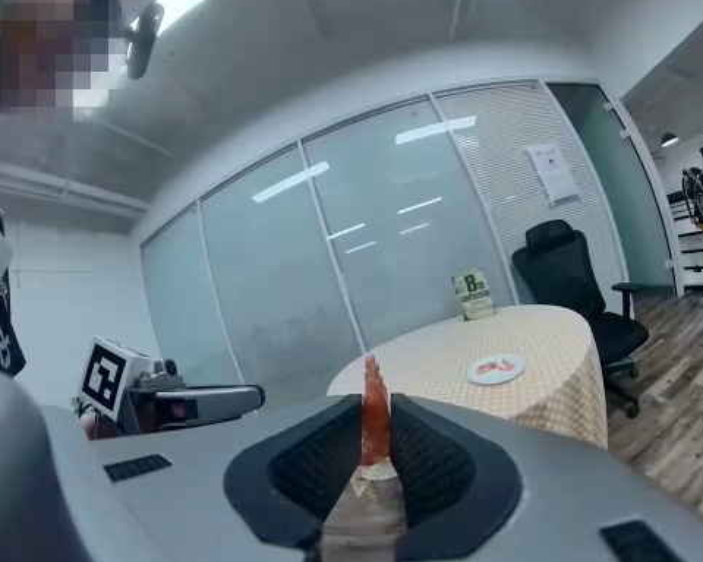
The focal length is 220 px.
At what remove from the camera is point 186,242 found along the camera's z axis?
1.855m

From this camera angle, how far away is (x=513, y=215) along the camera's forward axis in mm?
1261

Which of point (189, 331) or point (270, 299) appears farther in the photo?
point (189, 331)

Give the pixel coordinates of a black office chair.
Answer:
(571, 272)

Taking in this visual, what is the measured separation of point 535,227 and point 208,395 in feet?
5.462

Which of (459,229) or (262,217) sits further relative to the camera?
(262,217)

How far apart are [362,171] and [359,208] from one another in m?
0.281

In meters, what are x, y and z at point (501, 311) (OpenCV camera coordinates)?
(0.763, 0.152, 0.975)

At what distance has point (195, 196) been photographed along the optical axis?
6.008 ft

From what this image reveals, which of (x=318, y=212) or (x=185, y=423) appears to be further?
(x=318, y=212)

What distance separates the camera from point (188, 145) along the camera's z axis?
1904 millimetres

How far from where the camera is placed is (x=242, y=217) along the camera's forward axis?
1710 mm

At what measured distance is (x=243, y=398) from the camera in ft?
0.649

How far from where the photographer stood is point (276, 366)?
1.617 meters

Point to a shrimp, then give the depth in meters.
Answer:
(374, 419), 0.105 meters

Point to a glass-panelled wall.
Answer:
(346, 252)

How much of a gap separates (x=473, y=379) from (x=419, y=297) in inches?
37.20

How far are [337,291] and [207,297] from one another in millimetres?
1193

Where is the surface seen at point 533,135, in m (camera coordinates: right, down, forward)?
(1.377, -1.156, 1.206)

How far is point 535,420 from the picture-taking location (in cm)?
29.9
